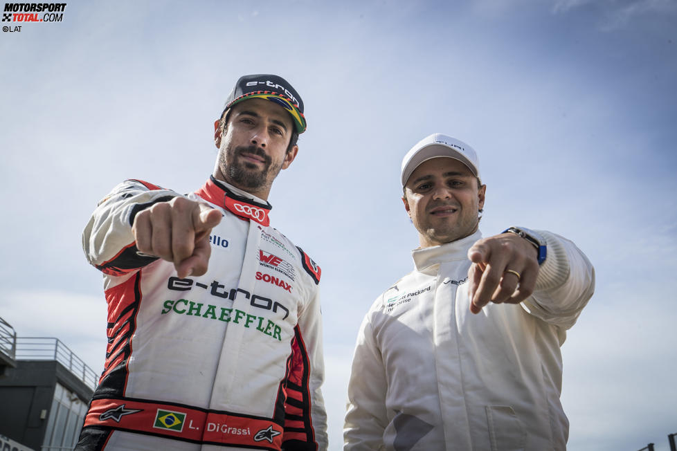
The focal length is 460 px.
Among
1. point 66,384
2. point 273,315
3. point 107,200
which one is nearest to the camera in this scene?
point 107,200

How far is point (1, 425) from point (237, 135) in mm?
20003

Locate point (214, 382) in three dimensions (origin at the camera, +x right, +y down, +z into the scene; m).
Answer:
(-0.71, 0.89, 2.61)

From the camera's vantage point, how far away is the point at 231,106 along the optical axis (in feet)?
12.8

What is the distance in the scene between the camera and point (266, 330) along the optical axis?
2.97 metres

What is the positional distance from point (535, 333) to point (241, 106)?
282 cm

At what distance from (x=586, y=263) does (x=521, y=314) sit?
558mm

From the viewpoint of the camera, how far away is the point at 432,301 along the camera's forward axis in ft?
10.5

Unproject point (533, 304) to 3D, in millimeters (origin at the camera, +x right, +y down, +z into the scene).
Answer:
(1148, 467, 2709)

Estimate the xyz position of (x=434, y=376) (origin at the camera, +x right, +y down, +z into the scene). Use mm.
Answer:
(595, 938, 2854)

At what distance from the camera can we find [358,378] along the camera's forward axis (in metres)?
3.50

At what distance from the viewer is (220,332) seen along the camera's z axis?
2762 millimetres

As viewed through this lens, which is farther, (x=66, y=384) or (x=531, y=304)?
(x=66, y=384)

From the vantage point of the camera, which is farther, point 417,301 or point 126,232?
point 417,301

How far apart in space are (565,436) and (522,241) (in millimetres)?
1435

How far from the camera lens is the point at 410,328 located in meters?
3.18

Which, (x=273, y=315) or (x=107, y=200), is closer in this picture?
(x=107, y=200)

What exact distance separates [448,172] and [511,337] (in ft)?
4.61

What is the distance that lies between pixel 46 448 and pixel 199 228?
20.7 m

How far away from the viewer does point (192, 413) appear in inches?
98.3

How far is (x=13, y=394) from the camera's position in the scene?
18281mm

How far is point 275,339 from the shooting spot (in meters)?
3.02

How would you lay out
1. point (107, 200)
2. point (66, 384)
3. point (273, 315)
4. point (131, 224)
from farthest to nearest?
1. point (66, 384)
2. point (273, 315)
3. point (107, 200)
4. point (131, 224)
